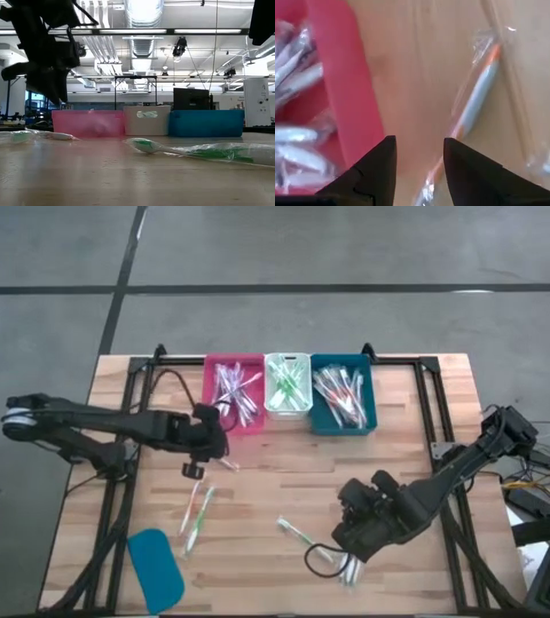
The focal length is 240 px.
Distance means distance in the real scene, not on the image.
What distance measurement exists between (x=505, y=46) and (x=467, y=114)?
54mm

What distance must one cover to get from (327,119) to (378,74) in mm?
62

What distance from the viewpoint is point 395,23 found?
0.192 meters

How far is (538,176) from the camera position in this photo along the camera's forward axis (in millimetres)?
169

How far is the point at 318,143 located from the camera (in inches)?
7.99

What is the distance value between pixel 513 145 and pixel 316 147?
16.0 centimetres

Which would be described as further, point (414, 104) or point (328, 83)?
point (414, 104)

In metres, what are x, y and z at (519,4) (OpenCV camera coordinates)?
(0.072, -0.066, 0.163)

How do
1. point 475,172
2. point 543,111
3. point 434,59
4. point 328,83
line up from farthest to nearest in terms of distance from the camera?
point 434,59
point 543,111
point 328,83
point 475,172

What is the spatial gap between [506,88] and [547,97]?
2.6 centimetres

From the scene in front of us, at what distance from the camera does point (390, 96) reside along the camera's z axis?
199 mm

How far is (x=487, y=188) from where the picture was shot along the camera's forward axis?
0.066 meters

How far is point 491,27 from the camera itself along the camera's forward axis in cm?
17.0

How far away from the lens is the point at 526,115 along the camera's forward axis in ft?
0.551

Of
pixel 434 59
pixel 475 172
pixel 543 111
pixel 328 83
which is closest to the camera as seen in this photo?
pixel 475 172

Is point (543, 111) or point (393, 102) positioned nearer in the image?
point (543, 111)

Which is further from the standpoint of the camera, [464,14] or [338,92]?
[464,14]

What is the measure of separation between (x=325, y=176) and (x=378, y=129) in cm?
6.1

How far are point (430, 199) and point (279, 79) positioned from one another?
0.167m

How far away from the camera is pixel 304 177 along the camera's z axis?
202 millimetres

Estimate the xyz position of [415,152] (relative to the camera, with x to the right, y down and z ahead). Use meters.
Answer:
(0.002, 0.041, 0.197)

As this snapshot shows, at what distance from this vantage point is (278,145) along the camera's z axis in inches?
8.04

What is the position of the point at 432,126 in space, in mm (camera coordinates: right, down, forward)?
(16, 18, 190)
